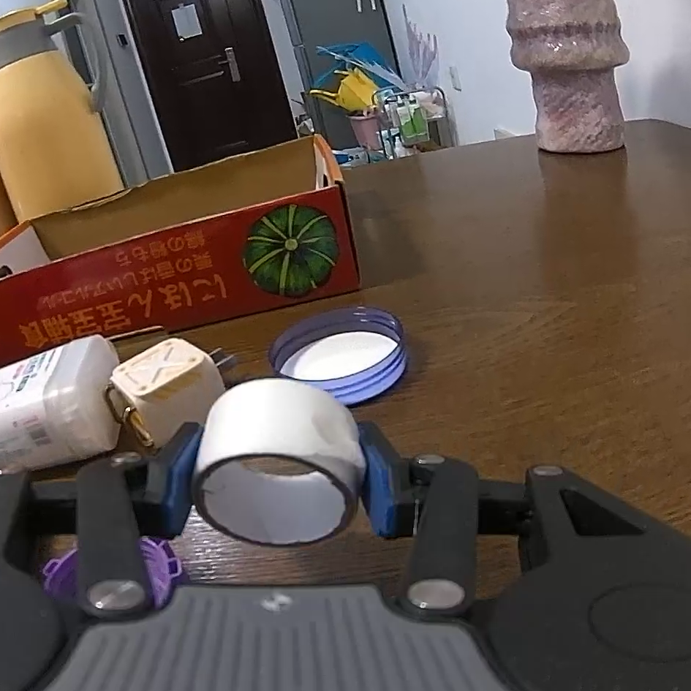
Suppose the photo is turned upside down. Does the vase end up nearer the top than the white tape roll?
no

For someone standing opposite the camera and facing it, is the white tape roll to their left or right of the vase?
right

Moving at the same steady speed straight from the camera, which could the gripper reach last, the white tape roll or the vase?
the vase

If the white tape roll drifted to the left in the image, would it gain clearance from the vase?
yes

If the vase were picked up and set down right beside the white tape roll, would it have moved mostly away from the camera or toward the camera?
toward the camera

